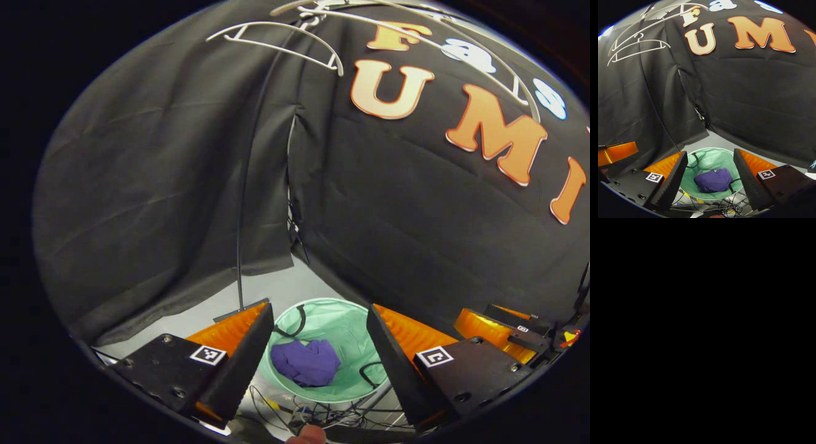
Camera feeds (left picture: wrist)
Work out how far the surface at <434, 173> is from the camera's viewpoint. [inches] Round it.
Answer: about 21 inches
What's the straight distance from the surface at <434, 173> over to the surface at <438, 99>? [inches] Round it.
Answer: about 13 inches
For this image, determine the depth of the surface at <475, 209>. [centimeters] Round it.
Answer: about 48 centimeters
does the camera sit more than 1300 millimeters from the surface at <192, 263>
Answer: no
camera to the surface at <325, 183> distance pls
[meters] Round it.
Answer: about 0.87 meters
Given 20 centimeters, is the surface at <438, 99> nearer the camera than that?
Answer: no
